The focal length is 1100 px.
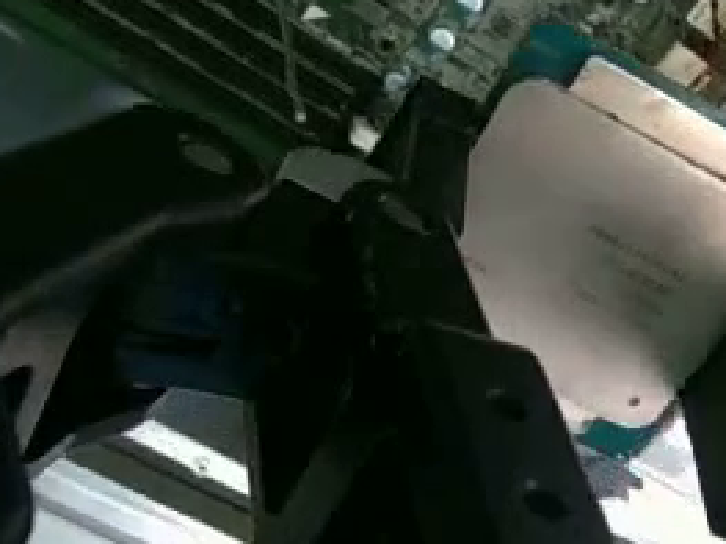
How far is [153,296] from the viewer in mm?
106

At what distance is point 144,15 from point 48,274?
0.275 m

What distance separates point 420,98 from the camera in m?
0.148

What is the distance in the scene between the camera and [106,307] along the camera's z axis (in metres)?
0.105

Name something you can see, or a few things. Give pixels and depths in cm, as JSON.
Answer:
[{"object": "cpu", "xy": [614, 249], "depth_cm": 14.2}]

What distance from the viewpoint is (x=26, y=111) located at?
32.6 cm

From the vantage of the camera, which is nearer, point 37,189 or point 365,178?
point 37,189

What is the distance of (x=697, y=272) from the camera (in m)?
0.142

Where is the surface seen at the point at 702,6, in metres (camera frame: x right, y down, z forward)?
(0.101, -0.079, 0.315)

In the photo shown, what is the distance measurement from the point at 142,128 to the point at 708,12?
24.6 cm

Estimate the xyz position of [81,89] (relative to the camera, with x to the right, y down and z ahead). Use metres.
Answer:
(-0.084, -0.055, 0.350)

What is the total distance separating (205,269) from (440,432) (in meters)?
0.033

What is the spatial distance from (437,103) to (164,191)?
0.054 metres

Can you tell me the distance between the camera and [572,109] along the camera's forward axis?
13.4 cm

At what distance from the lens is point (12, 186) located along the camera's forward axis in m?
0.096

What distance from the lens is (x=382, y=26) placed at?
0.344 m

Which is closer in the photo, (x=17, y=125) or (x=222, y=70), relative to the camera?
(x=17, y=125)
